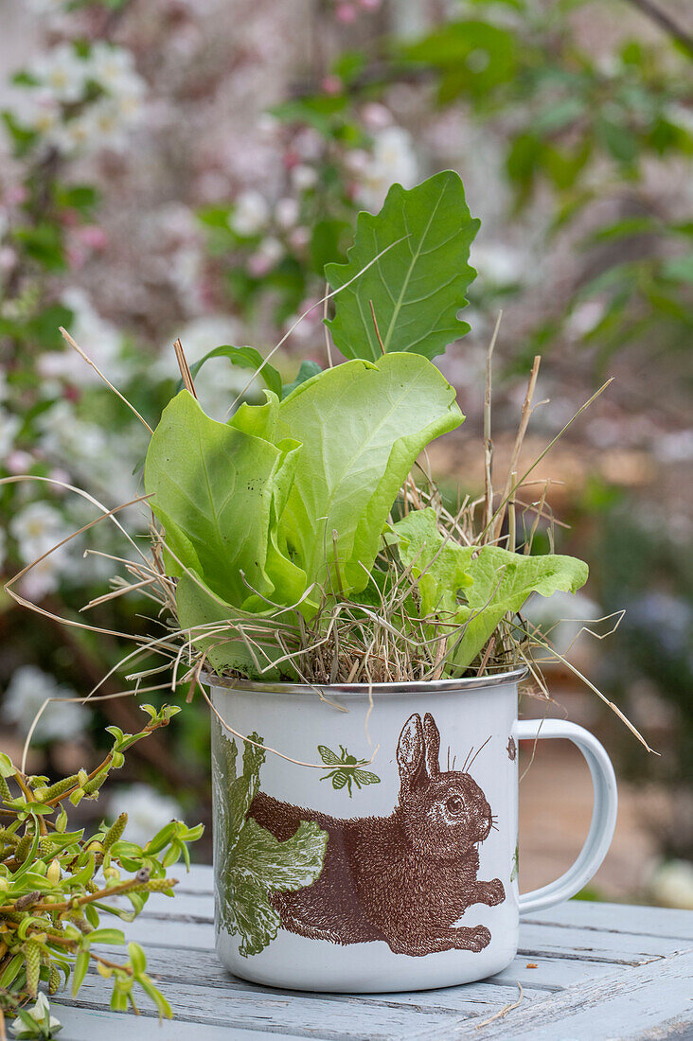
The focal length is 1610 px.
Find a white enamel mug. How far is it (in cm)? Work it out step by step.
Location: (379, 830)
Edges: (216, 855), (616, 799)
Apparent size = √((616 − 216)² + (855 − 799)²) = 404 px
True size ≈ 11.3 cm
Distance = focal length × true size ÷ apparent size = 1610 × 11.3 ÷ 404 = 45.0 cm
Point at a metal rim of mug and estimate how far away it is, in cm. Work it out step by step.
Location: (365, 687)
Edges: (204, 680), (525, 675)
Apparent size = √((525 − 204)² + (680 − 675)²) = 321 px
True size ≈ 8.9 cm
Distance = focal length × true size ÷ apparent size = 1610 × 8.9 ÷ 321 = 44.6 cm
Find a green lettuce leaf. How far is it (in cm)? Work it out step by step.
Location: (355, 458)
Edges: (308, 581), (399, 354)
Apparent size = √((399 − 308)² + (581 − 354)²) = 245 px
True size ≈ 6.9 cm
Distance = focal length × true size ÷ apparent size = 1610 × 6.9 ÷ 245 = 45.3 cm
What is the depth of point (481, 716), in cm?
46.0
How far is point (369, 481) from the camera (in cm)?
45.4
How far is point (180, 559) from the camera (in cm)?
44.4
